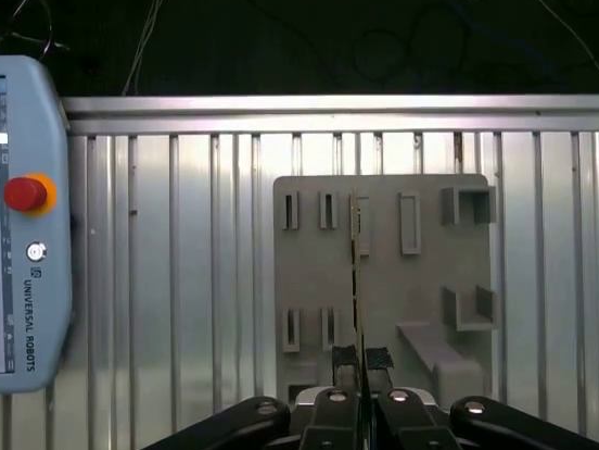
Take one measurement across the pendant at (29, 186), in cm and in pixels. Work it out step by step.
True size ≈ 29.4 cm
Opposite edges: (29, 58), (29, 391)
Apparent size = 391 - 58 = 333 px
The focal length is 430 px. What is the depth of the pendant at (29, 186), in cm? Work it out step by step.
Distance = focal length · true size / apparent size = 430 · 29.4 / 333 = 38.0 cm
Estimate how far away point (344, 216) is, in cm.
41.0
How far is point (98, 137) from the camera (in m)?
0.414
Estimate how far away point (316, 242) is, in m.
0.410
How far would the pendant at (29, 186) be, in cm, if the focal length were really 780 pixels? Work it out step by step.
Distance = focal length · true size / apparent size = 780 · 29.4 / 333 = 68.9 cm
